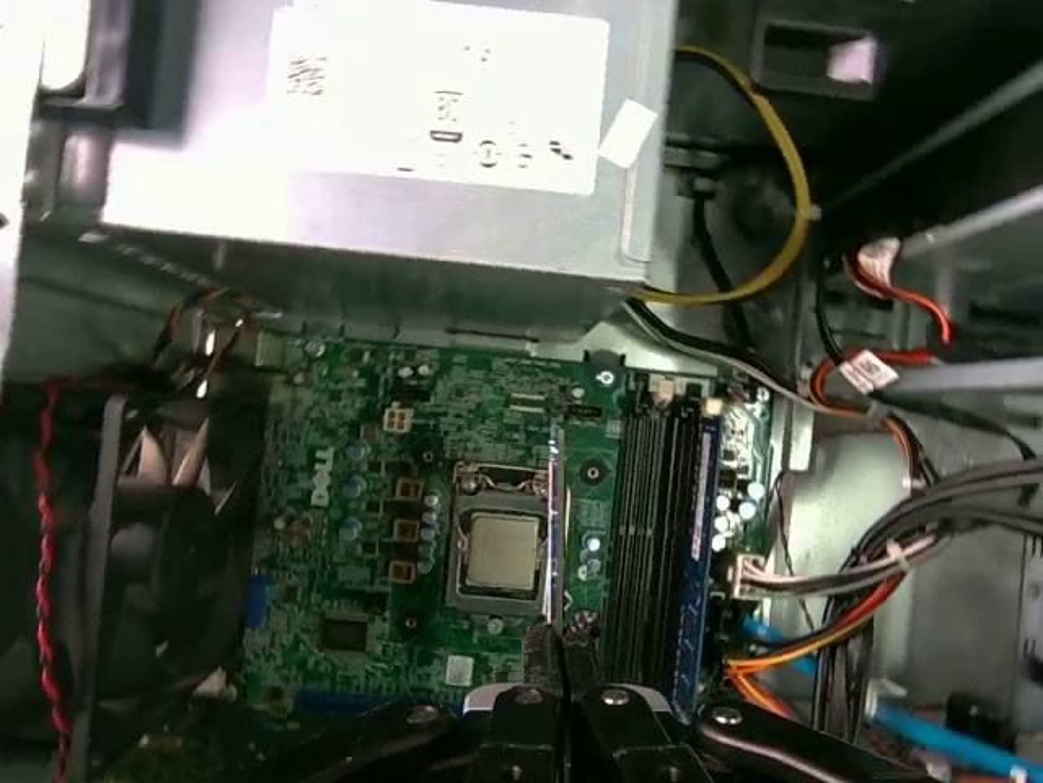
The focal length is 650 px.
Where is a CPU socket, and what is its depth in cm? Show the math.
Pixel: (497, 553)
Edge pixels: (493, 614), (502, 489)
Span in pixels = sqrt((502 - 493)**2 + (614 - 489)**2) = 125 px
Real span ~ 5.6 cm
Distance = focal length * real span / span in pixels = 650 * 5.6 / 125 = 29.1 cm
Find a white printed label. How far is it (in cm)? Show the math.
Pixel: (432, 90)
Edge pixels: (269, 76), (602, 106)
Span in pixels = sqrt((602 - 269)**2 + (106 - 76)**2) = 334 px
Real span ~ 7.9 cm
Distance = focal length * real span / span in pixels = 650 * 7.9 / 334 = 15.4 cm
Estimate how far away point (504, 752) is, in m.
0.087
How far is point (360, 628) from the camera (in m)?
0.288
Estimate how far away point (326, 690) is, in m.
0.288
